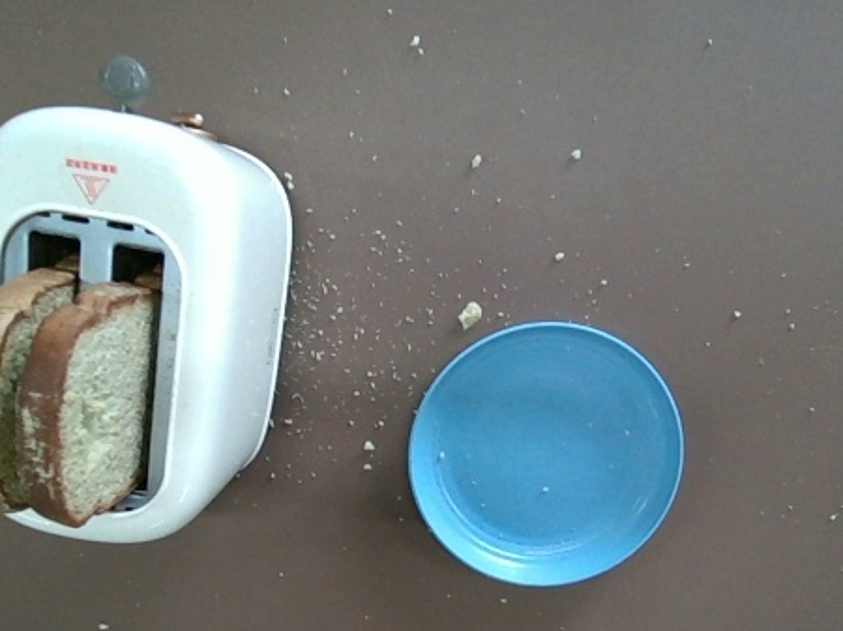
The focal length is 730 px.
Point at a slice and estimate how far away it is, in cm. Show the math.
Location: (87, 375)
Edge pixels: (74, 525), (93, 286)
Span in the image = sqrt((93 - 74)^2 + (525 - 286)^2) = 240 px
Physical span: about 10.8 cm
Depth = focal length * physical span / span in the image = 730 * 10.8 / 240 = 32.9 cm
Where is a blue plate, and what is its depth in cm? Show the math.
Location: (546, 437)
Edge pixels: (411, 454), (682, 454)
Span in the image = 682 - 411 = 271 px
Physical span: about 19.5 cm
Depth = focal length * physical span / span in the image = 730 * 19.5 / 271 = 52.5 cm
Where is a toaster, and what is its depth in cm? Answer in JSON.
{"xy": [124, 190], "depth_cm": 34.1}
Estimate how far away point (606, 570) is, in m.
0.538
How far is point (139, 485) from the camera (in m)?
0.390
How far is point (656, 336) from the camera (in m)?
0.523
